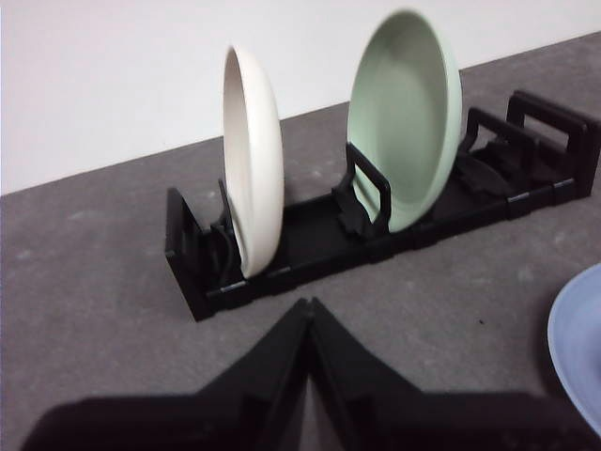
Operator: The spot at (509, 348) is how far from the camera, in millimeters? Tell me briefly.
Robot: The camera sees the spot at (509, 348) at a depth of 303 mm.
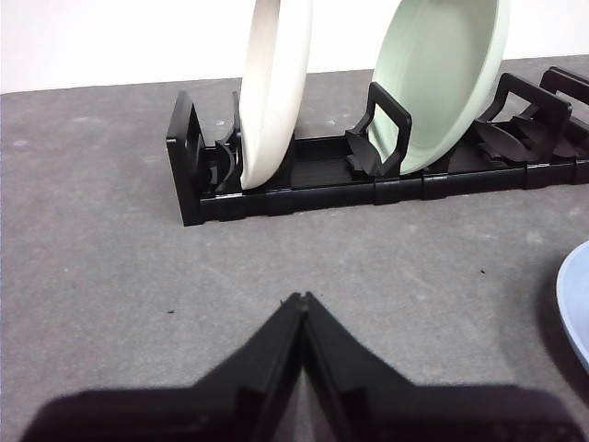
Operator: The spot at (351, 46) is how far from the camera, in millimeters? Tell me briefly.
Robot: The camera sees the spot at (351, 46) at a depth of 725 mm.
